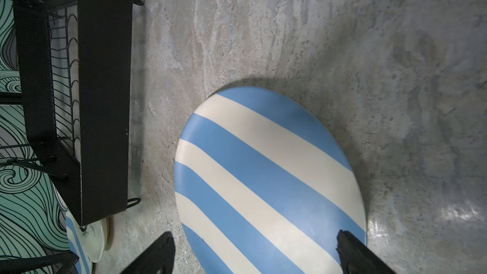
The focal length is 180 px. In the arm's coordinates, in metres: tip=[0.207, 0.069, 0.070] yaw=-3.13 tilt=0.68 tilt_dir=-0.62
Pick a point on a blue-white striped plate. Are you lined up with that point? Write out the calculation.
Blue-white striped plate: pixel (268, 180)
Where the gripper would land if lowered straight down: (294, 199)
Error right in the picture ≈ -0.023 m
Error up in the picture ≈ 0.011 m
Picture right, in the arm's axes = (cos(yaw), sin(yaw)) = (cos(-3.13), sin(-3.13)) = (-1.000, -0.012)
Picture up, in the arm's axes = (-sin(yaw), cos(yaw)) = (0.012, -1.000)
Move = error right × picture right + error up × picture up = -0.023 × (-1.000, -0.012) + 0.011 × (0.012, -1.000) = (0.023, -0.011) m
Target = tip + move = (0.207, 0.069) + (0.023, -0.011) = (0.230, 0.058) m
Length of the move = √(0.023² + (-0.011)²) = 0.025 m
Lined up (within 0.02 m)? 0.025 ≥ 0.02, so no
